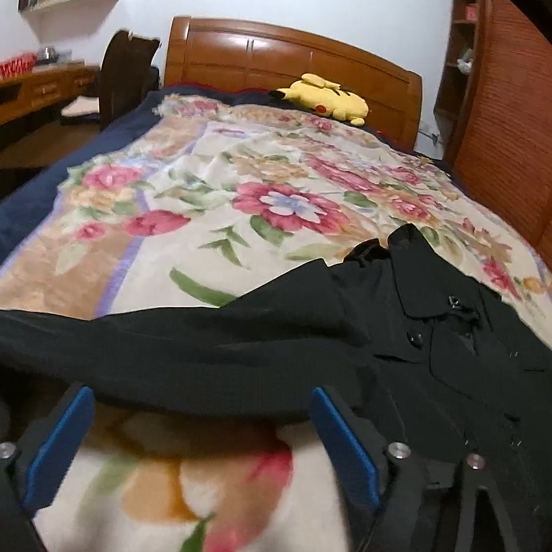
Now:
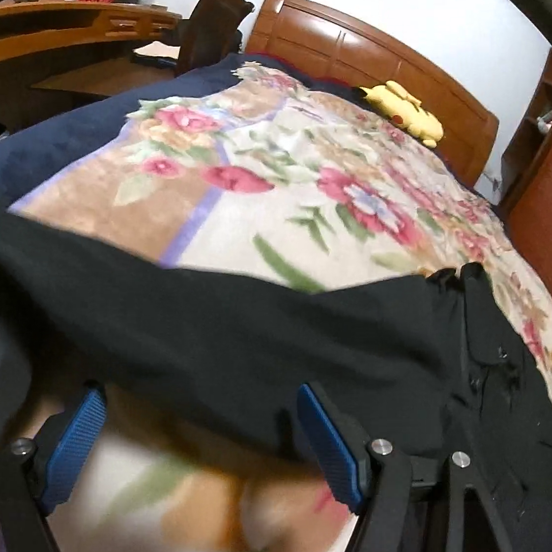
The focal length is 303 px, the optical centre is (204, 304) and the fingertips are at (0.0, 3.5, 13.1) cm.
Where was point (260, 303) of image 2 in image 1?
[169, 327]
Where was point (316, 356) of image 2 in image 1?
[227, 356]
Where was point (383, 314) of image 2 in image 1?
[276, 305]
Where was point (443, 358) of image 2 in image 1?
[356, 326]
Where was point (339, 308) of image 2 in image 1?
[244, 312]
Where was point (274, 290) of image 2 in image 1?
[184, 313]
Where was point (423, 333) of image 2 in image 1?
[319, 310]
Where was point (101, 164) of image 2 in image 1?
[42, 242]
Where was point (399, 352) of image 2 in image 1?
[303, 333]
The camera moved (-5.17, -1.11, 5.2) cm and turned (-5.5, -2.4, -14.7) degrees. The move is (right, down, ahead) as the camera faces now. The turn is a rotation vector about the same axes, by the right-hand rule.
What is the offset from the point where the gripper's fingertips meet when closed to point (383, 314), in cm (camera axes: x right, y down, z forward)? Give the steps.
In image 1: (276, 305)
Lens distortion: too large to triangulate
Depth ≈ 16.7 cm
Right of the camera ≈ 11.3 cm
Down from the camera ≈ 0.6 cm
From the fingertips = (right, down, depth) - fingertips = (11.3, 0.6, 16.7) - (0.0, 3.5, 13.1) = (11.3, -2.9, 3.6) cm
Between the fingers? no
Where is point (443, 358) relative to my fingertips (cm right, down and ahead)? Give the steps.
In image 1: (356, 326)
Lens distortion: too large to triangulate
Depth ≈ 16.2 cm
Right of the camera ≈ 16.9 cm
Down from the camera ≈ 3.8 cm
From the fingertips = (right, down, depth) - fingertips = (16.9, 3.8, 16.2) - (0.0, 3.5, 13.1) = (16.9, 0.3, 3.1) cm
Between the fingers? no
